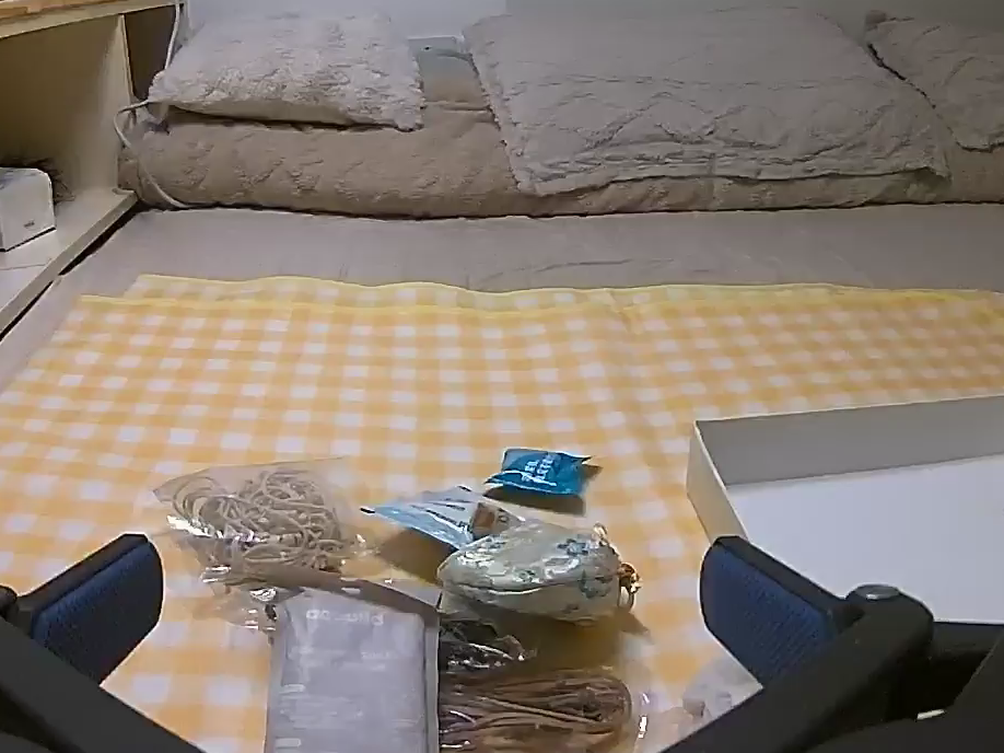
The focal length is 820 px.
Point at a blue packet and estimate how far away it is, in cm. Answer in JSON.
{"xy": [538, 468], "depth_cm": 52.3}
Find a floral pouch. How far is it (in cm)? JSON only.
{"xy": [538, 569], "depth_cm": 36.5}
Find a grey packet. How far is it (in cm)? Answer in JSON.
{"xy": [347, 682], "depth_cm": 30.3}
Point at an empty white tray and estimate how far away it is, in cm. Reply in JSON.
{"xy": [969, 526], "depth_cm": 44.0}
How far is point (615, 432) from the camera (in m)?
0.59
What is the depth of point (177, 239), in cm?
95.6
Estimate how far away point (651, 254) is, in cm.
92.0
